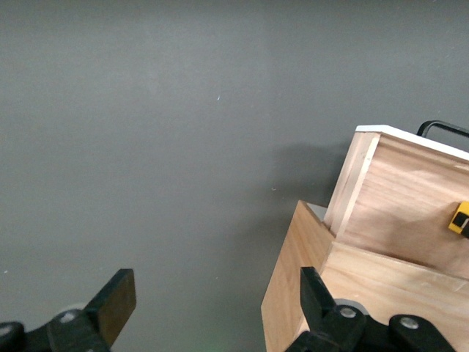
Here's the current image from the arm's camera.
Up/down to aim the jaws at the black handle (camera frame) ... up
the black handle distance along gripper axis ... 24.6 centimeters
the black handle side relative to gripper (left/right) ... right
